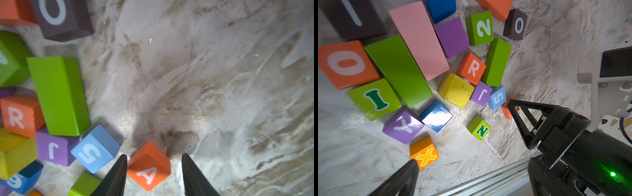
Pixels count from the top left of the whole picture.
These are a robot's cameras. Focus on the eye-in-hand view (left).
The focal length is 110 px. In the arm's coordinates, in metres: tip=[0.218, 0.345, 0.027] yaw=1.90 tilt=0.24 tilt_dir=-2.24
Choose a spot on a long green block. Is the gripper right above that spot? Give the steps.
Long green block: pixel (59, 95)
Spot straight below the gripper: (155, 160)
Offset right in the image ≈ -0.073 m
Offset up in the image ≈ 0.053 m
Image right, in the arm's axes = (cos(yaw), sin(yaw)) = (cos(1.90), sin(1.90)) = (-0.323, 0.946)
Image up, in the arm's axes = (-sin(yaw), cos(yaw)) = (-0.946, -0.323)
Move = offset right × image right + offset up × image up = -0.073 × (-0.323, 0.946) + 0.053 × (-0.946, -0.323) = (-0.027, -0.086) m
Target = tip + move = (0.218, 0.345) + (-0.027, -0.086) = (0.191, 0.259) m
Distance to move = √((-0.027)² + (-0.086)²) = 0.090 m
Lined up (within 0.02 m)? 0.090 ≥ 0.02, so no
